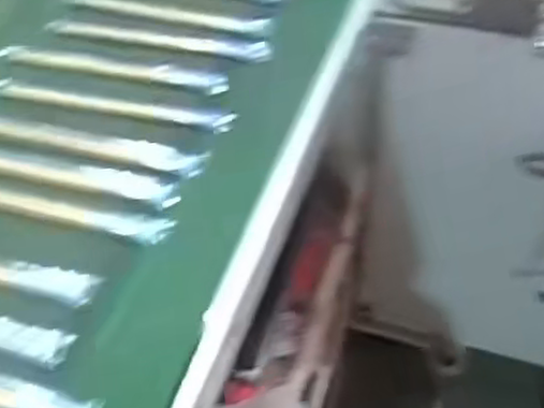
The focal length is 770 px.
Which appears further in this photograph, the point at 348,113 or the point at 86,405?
the point at 348,113

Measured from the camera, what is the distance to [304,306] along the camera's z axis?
28.72 inches

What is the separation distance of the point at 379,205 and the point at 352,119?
12.3 centimetres

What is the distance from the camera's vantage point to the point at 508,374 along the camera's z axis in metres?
1.194

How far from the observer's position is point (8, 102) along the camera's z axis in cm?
68.3

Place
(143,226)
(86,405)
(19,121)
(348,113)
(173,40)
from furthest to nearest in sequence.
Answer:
(348,113) → (173,40) → (19,121) → (143,226) → (86,405)

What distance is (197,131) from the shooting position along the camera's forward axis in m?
0.649

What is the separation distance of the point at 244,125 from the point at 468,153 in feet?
1.033

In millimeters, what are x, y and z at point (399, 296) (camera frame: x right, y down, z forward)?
(160, 119, 1010)

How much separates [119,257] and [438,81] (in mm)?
417

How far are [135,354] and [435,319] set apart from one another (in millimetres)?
604

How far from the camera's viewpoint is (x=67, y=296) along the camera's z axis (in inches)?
20.65

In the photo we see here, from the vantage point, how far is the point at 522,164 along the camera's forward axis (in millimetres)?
845

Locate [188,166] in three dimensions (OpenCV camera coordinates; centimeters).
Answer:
(-6.8, -3.0, 61.9)

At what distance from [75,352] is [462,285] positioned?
592mm

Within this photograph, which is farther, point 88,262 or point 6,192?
point 6,192

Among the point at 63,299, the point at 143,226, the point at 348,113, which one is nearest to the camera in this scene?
the point at 63,299

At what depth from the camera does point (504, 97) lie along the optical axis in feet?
2.614

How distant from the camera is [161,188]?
1.983ft

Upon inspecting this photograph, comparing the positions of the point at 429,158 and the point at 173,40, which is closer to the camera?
the point at 173,40

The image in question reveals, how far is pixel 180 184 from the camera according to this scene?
1.989ft

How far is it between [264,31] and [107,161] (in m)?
0.211

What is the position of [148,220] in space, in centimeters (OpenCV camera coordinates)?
(-9.5, 1.3, 58.3)
